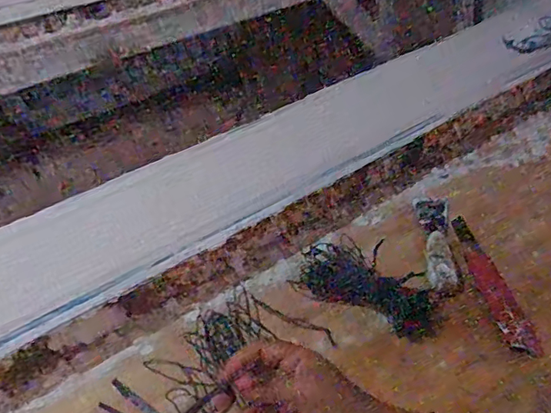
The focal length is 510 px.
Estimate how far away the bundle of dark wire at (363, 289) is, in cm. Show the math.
Edge pixels: (305, 251), (435, 308)
Real size parallel to the image plane ≈ 15.5 cm
Size in the image = √((435 - 305)² + (308 - 251)²) = 142 px
Distance from the camera = focal length × real size / size in the image = 510 × 15.5 / 142 = 55.7 cm
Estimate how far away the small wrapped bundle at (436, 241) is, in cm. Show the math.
Edge pixels: (428, 198), (447, 294)
Real size parallel to the image plane ≈ 11.9 cm
Size in the image = √((447 - 428)² + (294 - 198)²) = 98 px
Distance from the camera = focal length × real size / size in the image = 510 × 11.9 / 98 = 61.9 cm
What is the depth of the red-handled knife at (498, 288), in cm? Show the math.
Edge pixels: (451, 219), (532, 356)
Real size parallel to the image plane ≈ 17.4 cm
Size in the image = √((532 - 451)² + (356 - 219)²) = 159 px
Distance from the camera = focal length × real size / size in the image = 510 × 17.4 / 159 = 55.8 cm
